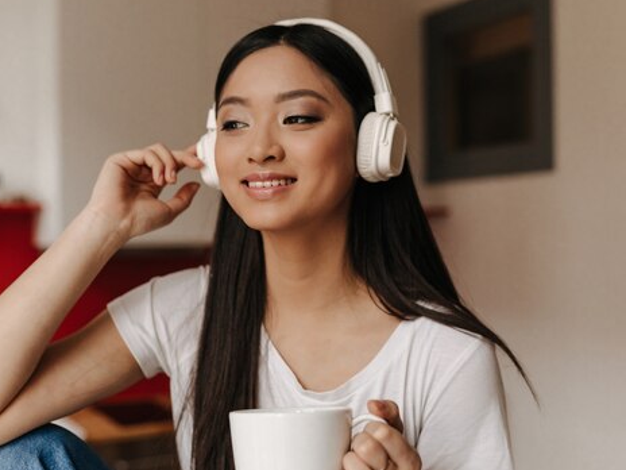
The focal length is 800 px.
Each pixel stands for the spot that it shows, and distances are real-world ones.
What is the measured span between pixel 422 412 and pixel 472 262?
5.72 ft

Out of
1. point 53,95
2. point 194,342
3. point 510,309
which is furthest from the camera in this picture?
point 510,309

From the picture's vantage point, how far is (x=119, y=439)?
2.14 m

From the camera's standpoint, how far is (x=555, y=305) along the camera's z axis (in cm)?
251

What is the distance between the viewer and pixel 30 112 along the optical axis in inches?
97.9

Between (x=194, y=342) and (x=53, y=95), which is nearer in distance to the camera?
(x=194, y=342)

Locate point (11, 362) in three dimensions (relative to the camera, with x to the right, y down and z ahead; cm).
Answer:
(-42, 18, 112)

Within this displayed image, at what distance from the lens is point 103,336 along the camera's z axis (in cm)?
126

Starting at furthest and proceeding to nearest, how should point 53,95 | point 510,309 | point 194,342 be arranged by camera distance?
point 510,309
point 53,95
point 194,342

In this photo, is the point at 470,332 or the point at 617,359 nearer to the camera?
the point at 470,332

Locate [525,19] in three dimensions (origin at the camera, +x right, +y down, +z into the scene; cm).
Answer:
(76, -77, 286)

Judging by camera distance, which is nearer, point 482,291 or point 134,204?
point 134,204

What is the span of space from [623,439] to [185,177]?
1481 mm

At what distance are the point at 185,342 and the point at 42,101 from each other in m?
1.41

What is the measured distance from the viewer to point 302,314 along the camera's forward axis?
129 centimetres

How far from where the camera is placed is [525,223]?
8.58 feet

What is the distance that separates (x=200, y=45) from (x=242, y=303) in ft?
4.24

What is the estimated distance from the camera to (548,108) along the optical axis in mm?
2532

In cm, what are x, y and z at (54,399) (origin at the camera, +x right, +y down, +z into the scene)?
(-38, 24, 116)

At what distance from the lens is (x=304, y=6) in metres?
2.49

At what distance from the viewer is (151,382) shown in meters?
2.80

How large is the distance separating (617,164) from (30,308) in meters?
1.76

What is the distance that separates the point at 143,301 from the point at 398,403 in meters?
0.45
